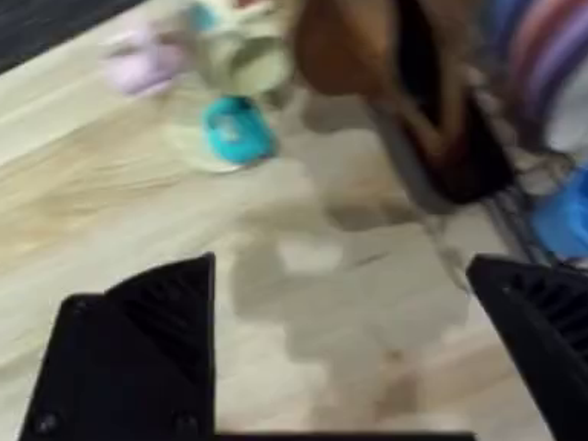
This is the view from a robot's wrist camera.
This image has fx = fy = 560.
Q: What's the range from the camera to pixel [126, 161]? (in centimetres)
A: 52.3 centimetres.
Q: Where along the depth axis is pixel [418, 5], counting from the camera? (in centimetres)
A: 41.3 centimetres.
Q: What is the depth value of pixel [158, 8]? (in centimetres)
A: 54.4 centimetres.
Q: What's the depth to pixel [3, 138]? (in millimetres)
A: 528 millimetres.
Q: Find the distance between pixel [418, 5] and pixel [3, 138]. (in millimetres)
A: 398 millimetres.
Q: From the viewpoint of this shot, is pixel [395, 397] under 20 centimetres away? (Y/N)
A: N.
